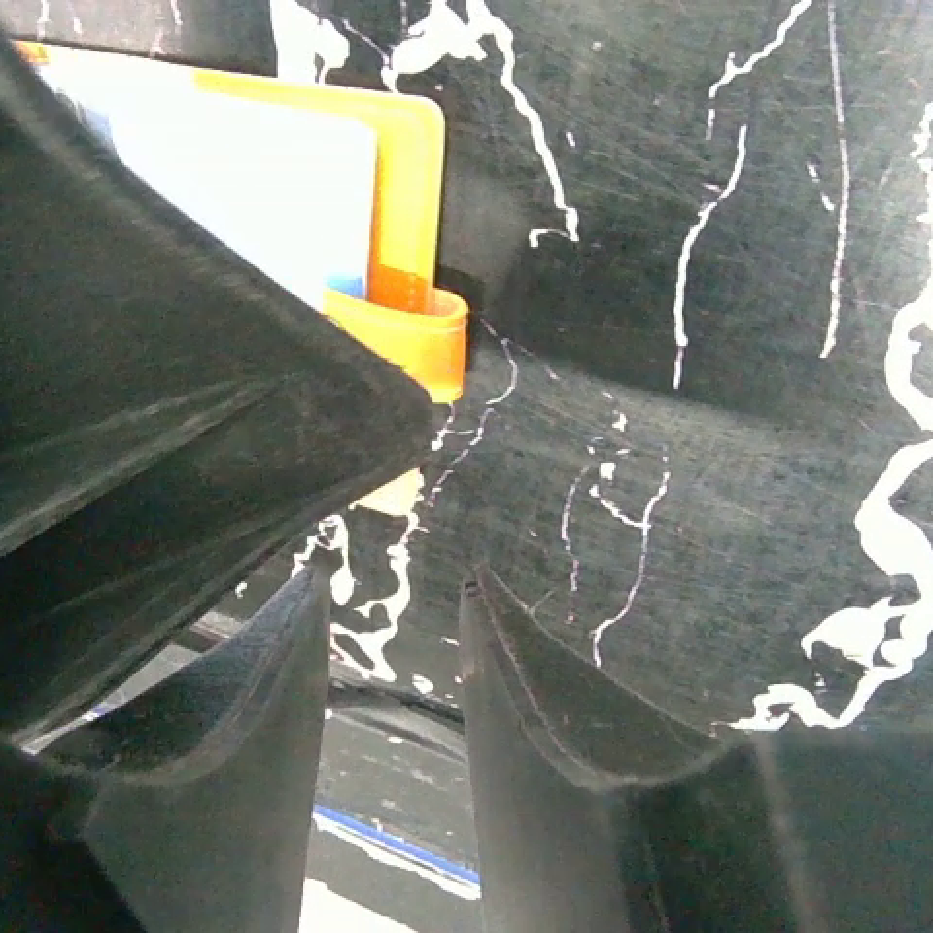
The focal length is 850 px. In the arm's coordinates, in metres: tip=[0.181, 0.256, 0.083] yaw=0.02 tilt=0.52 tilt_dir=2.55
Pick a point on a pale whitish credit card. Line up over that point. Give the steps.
Pale whitish credit card: at (259, 166)
Going straight down, the gripper lands at: (514, 409)
Gap right in the image ≈ -0.065 m
Gap up in the image ≈ 0.051 m
Image right, in the arm's axes = (cos(yaw), sin(yaw)) = (cos(0.02), sin(0.02)) = (1.000, 0.020)
Image up, in the arm's axes = (-sin(yaw), cos(yaw)) = (-0.020, 1.000)
Move = gap right · image right + gap up · image up = -0.065 · (1.000, 0.020) + 0.051 · (-0.020, 1.000) = (-0.066, 0.050) m
New position = tip + move = (0.181, 0.256) + (-0.066, 0.050) = (0.115, 0.306) m
Distance to move = √((-0.066)² + 0.050²) = 0.083 m
Lined up to begin with (within 0.02 m)? 0.083 ≥ 0.02, so no
